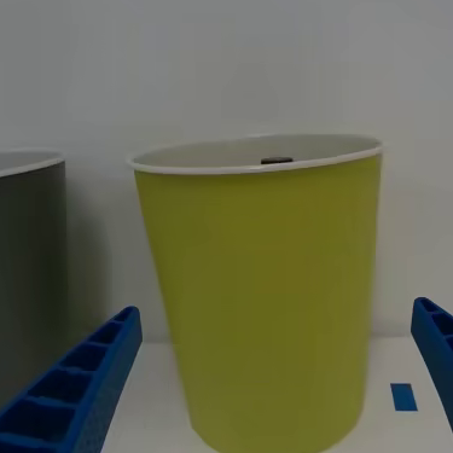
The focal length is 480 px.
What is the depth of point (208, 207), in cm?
30.8
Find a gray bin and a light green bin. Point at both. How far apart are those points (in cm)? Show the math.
Gray bin: at (21, 276), depth ≈ 37.5 cm
Light green bin: at (269, 298), depth ≈ 32.6 cm
Difference in the image plane ≈ 19.9 cm
Depth difference = 37.5 − 32.6 = 4.9 cm
Total distance = √(difference in the image plane² + depth difference²) = √(19.9² + 4.9²) = 20.5 cm
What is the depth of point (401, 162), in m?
0.489
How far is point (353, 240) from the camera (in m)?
0.338
